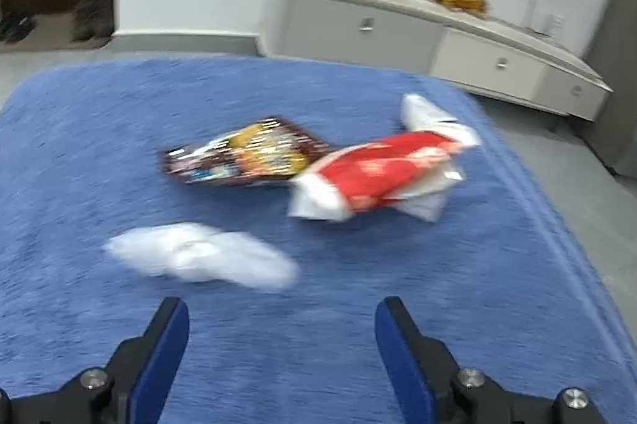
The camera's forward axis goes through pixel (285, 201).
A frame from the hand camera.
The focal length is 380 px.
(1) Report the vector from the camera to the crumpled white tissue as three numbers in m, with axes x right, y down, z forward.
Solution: (-0.047, 0.027, 0.209)
